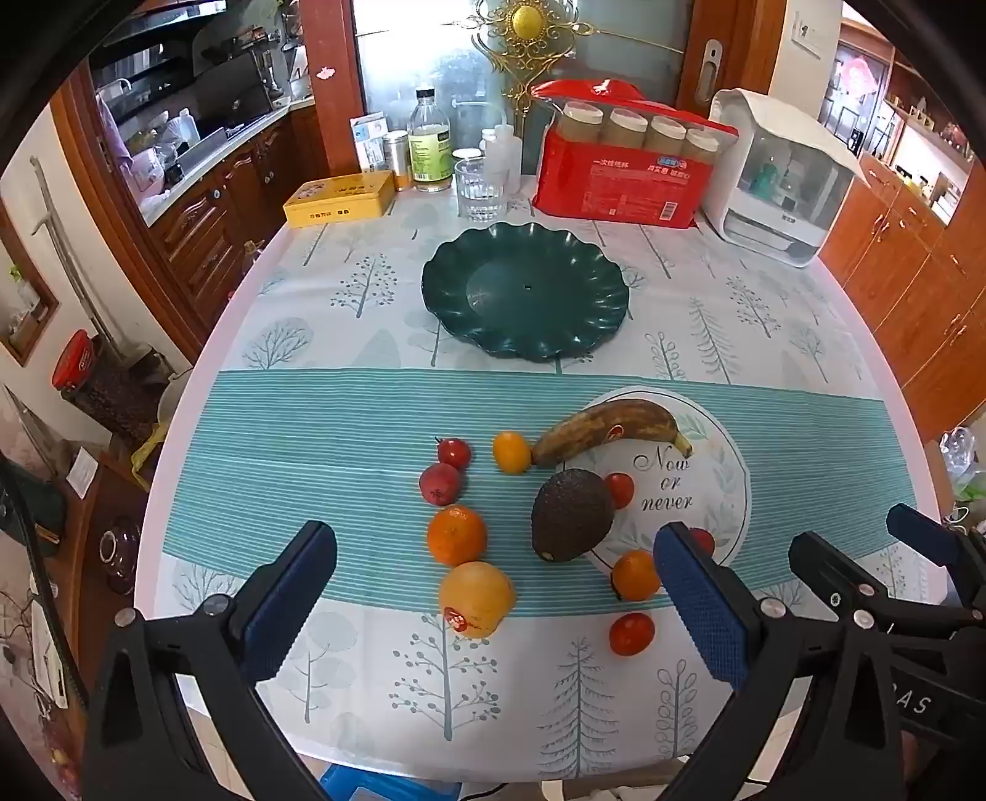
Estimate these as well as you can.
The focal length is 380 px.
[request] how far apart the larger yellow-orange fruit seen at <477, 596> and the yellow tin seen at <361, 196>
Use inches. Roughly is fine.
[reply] Best guess: 23 inches.
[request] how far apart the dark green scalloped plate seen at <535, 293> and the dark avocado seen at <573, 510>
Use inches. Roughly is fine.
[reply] Best guess: 11 inches.
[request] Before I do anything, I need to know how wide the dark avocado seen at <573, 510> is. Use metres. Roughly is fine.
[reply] Approximately 0.06 metres.
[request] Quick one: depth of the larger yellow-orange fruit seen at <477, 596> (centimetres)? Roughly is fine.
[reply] Roughly 23 centimetres.
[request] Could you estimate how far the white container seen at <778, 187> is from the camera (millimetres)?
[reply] About 418 millimetres.
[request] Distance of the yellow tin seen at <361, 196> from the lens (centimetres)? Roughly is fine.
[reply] Maybe 51 centimetres.
